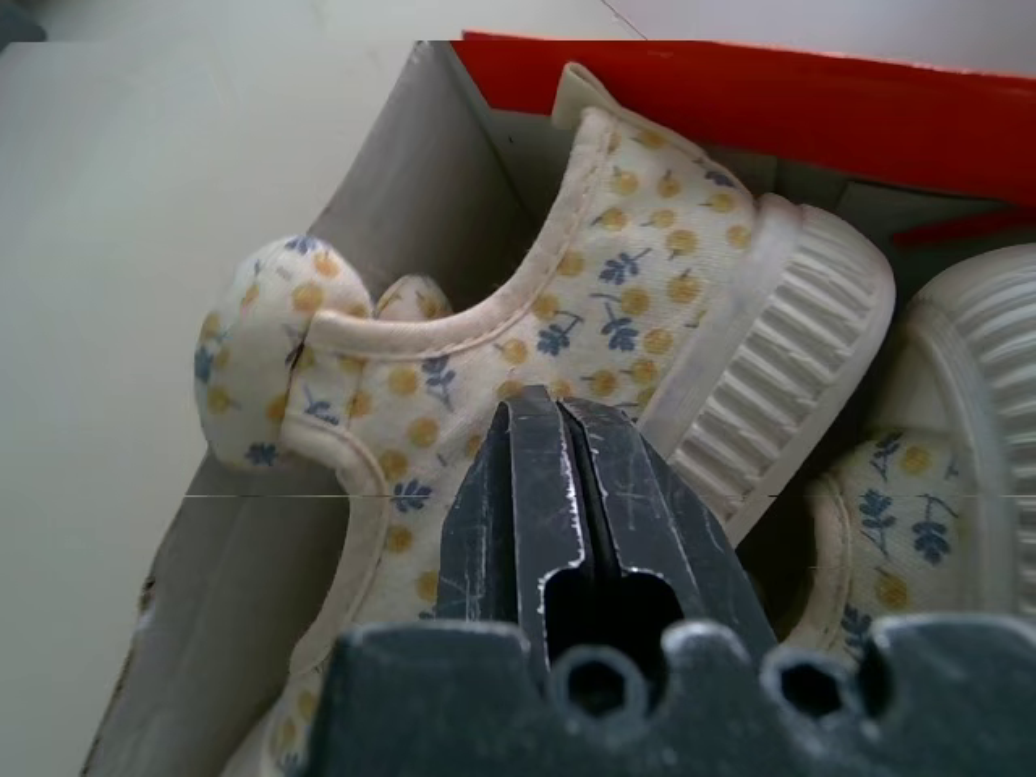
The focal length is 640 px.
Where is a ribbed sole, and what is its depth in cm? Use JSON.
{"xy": [742, 405], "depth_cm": 10.4}
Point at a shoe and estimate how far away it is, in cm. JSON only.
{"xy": [682, 303], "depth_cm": 10.6}
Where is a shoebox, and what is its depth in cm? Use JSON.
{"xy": [473, 120], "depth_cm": 14.7}
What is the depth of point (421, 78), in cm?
13.3
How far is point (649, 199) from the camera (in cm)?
11.2
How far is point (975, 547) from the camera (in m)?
0.089
